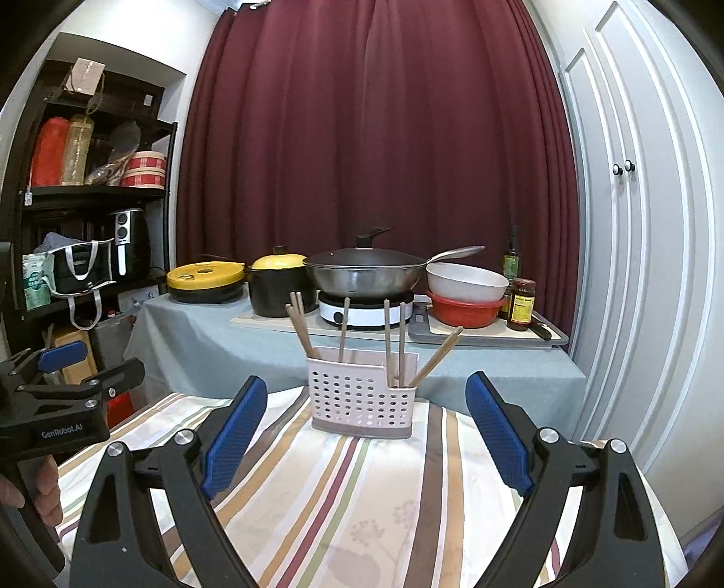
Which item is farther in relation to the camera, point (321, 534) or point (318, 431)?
point (318, 431)

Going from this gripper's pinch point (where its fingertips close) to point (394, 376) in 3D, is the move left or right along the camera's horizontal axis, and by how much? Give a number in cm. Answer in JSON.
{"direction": "right", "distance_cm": 4.3}

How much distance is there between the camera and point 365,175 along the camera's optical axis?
965mm

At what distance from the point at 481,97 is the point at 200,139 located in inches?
51.03

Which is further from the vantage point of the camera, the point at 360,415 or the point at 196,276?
the point at 196,276

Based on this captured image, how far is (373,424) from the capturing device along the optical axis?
1.478 ft

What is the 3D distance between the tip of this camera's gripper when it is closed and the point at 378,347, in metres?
0.50

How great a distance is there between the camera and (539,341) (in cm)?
57.9

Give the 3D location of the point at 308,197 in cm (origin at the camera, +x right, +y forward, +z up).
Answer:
(-23.8, 106.2, 44.1)

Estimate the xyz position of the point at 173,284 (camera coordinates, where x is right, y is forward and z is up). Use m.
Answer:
(-0.630, 0.745, 0.068)

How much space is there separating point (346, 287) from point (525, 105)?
0.93 meters

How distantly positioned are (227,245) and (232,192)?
0.849ft

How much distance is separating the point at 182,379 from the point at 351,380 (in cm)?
64.6

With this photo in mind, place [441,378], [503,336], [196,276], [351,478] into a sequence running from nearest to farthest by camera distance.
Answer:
[351,478]
[441,378]
[503,336]
[196,276]

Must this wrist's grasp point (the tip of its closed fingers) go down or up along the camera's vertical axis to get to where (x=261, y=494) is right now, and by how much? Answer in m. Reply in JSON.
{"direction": "down", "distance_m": 0.235}

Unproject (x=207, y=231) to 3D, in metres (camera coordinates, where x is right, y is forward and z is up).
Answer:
(-0.777, 1.153, 0.359)

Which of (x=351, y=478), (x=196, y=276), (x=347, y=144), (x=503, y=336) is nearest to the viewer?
(x=351, y=478)

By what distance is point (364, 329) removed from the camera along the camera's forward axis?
26.67 inches

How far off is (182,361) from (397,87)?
1249 millimetres

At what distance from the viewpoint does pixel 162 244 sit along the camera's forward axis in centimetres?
99.2

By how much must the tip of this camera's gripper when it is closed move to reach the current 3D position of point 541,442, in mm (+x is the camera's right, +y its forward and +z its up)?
(55, -61, -8)

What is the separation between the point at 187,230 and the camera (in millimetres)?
1118

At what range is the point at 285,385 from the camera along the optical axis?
0.63 meters

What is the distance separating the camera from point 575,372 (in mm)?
487

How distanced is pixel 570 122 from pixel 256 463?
1.37 meters

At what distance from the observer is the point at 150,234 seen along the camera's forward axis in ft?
3.27
